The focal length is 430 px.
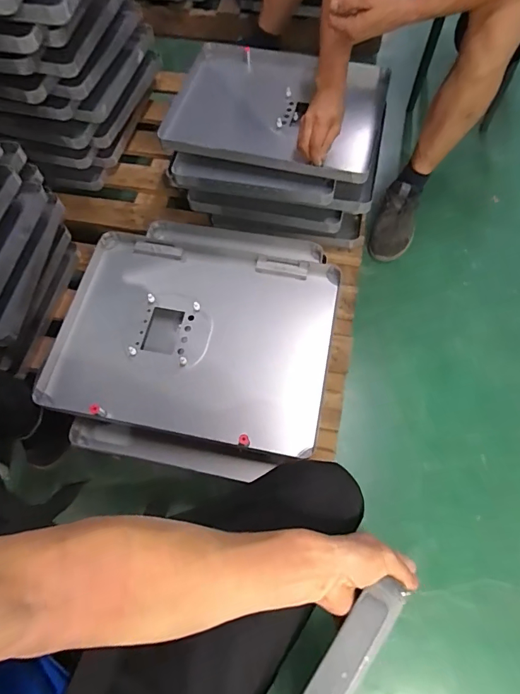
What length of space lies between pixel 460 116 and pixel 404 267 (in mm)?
353

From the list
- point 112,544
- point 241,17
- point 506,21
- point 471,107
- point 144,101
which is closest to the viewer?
point 112,544

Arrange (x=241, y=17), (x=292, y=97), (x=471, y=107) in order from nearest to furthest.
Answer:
1. (x=471, y=107)
2. (x=292, y=97)
3. (x=241, y=17)

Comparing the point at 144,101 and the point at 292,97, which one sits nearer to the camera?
the point at 292,97

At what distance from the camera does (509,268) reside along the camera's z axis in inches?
43.43

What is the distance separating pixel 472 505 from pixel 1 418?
846 mm

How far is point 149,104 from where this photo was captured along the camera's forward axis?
1.20 metres

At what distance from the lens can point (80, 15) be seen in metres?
0.83

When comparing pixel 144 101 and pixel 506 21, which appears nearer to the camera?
pixel 506 21

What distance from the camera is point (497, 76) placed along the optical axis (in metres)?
0.81

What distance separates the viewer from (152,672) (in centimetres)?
37.8

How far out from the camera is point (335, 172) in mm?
868

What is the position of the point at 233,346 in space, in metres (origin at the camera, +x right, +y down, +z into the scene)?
(-0.046, -0.002, 0.748)

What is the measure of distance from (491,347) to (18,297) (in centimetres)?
102.6

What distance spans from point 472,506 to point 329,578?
593 millimetres

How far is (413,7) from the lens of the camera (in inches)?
27.34

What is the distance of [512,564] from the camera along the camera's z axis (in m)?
0.83

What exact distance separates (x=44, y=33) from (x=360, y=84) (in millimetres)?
668

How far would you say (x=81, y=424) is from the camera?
70.8 centimetres

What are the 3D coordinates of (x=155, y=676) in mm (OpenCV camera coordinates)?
(-92, 291, 378)

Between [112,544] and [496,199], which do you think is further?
[496,199]

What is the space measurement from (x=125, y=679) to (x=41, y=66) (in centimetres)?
101.4

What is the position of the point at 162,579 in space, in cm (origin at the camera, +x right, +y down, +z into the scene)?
(-6.9, 16.3, 30.1)
